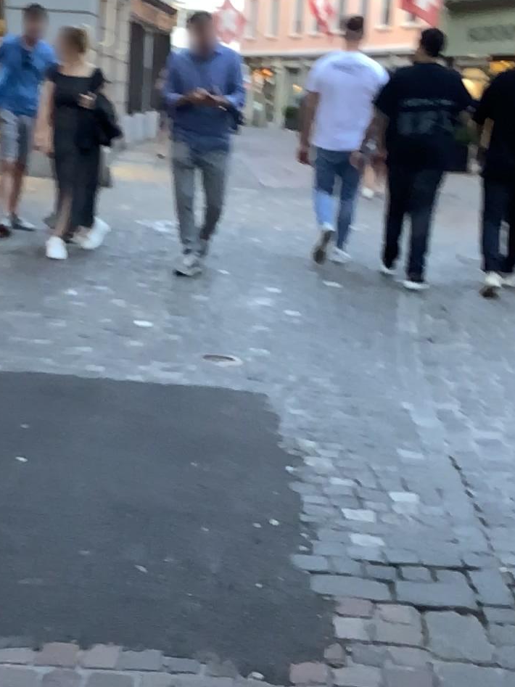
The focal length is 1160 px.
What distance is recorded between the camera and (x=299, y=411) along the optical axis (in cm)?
451

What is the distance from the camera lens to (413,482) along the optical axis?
382cm

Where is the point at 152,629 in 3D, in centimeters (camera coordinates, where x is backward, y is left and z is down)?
(-266, 24, 66)

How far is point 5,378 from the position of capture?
180 inches

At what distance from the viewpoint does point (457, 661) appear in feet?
8.69

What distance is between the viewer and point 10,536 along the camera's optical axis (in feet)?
10.1

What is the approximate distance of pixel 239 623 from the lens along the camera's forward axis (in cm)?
273

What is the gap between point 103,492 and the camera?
346 cm

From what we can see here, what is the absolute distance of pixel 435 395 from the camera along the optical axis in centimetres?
489

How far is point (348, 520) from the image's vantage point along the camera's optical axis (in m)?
3.45
